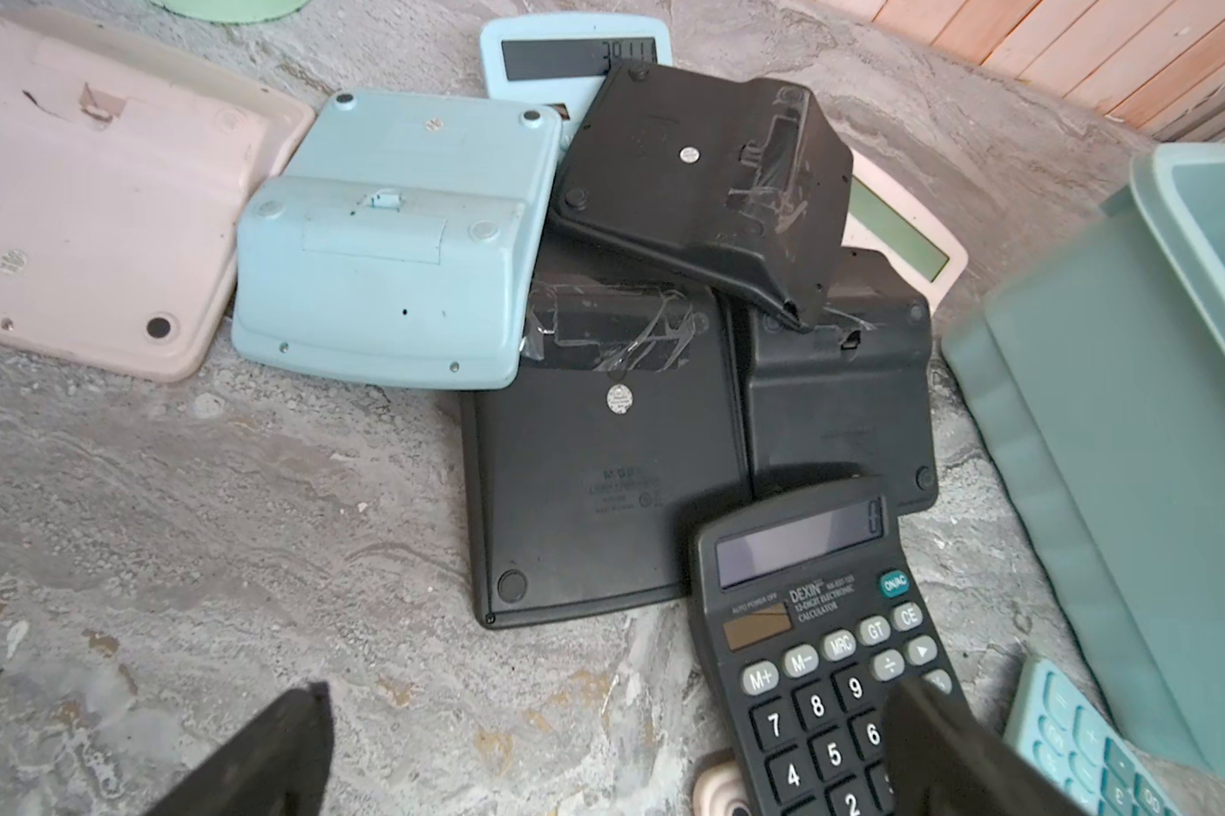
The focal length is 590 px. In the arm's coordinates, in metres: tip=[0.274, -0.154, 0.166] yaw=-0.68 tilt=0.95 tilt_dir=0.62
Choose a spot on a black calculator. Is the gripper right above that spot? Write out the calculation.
Black calculator: at (826, 651)
Going straight down, the gripper lands at: (473, 680)
Gap right in the picture ≈ 0.143 m
Gap up in the picture ≈ 0.009 m
Picture right, in the arm's axes = (cos(yaw), sin(yaw)) = (cos(-0.68), sin(-0.68)) = (0.778, -0.629)
Picture up, in the arm's axes = (-sin(yaw), cos(yaw)) = (0.629, 0.778)
Move = gap right · picture right + gap up · picture up = 0.143 · (0.778, -0.629) + 0.009 · (0.629, 0.778) = (0.117, -0.083) m
New position = tip + move = (0.274, -0.154) + (0.117, -0.083) = (0.391, -0.237) m
Length of the move = √(0.117² + (-0.083)²) = 0.143 m
Lined up (within 0.02 m)? 0.143 ≥ 0.02, so no
